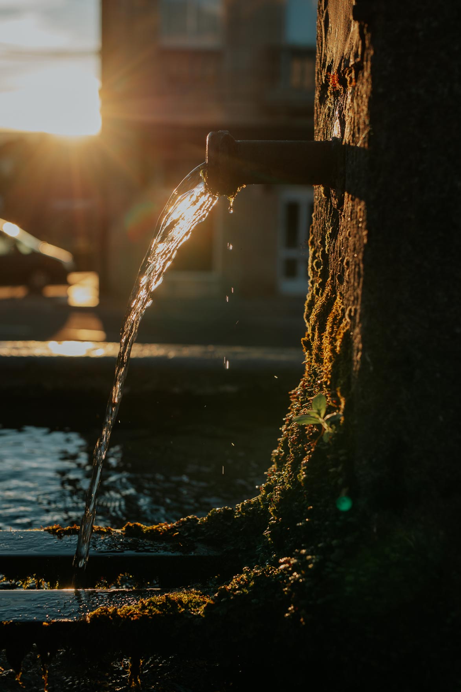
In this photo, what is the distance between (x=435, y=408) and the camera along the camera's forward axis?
1.39m

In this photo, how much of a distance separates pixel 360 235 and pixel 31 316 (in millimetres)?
11985

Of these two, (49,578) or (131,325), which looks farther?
(131,325)

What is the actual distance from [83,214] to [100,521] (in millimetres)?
31829

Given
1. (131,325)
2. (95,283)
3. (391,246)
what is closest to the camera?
(391,246)

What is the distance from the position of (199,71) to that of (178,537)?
1540cm

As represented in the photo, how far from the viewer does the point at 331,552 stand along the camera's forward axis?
147 centimetres

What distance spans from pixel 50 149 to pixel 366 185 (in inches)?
1283

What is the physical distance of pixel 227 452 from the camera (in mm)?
3535

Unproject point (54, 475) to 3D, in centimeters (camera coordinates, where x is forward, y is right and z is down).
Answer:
(329, -80, 59)

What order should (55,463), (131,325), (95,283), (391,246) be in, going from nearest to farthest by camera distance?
(391,246) → (131,325) → (55,463) → (95,283)

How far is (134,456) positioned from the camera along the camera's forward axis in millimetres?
3529

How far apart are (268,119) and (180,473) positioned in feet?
46.6

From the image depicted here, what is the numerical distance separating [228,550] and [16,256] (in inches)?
618

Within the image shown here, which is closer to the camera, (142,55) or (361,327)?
(361,327)

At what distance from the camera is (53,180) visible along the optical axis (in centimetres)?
3416

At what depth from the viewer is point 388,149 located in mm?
1417

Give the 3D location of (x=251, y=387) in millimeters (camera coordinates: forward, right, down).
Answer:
(4129, 122, 239)

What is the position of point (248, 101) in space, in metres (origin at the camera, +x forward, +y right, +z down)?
(16.11, 0.41, -5.47)

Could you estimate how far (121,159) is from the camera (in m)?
16.8

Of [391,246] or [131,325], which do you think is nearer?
[391,246]

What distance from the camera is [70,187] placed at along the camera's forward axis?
35.9m

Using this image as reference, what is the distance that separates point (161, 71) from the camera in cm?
1584
